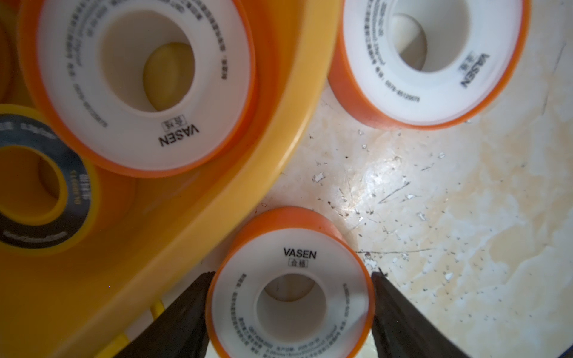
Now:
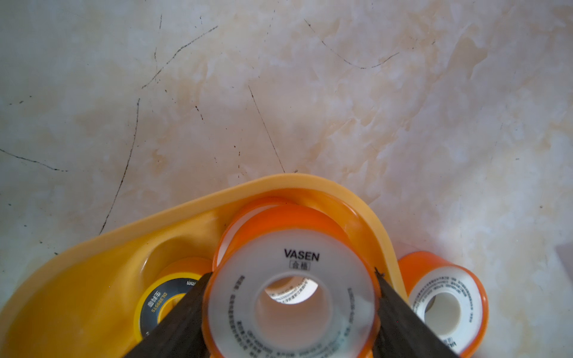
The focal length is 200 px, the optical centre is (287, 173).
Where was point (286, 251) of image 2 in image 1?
moved
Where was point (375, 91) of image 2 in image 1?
out of view
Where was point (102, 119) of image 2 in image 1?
out of view
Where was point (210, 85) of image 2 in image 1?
out of view
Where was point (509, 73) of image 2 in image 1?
out of view
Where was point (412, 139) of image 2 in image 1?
out of view
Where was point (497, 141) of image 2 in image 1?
out of view
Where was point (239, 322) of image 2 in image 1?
moved
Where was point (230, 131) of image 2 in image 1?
out of view
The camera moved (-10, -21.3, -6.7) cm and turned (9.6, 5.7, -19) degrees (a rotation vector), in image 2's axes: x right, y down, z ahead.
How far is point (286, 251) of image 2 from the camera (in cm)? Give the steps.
Match in image 1: it moved, so can't triangulate
Depth by eye ≈ 6.9 cm
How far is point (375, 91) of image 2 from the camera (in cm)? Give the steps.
Match in image 1: out of view, so can't triangulate
Depth by eye ≈ 15.2 cm
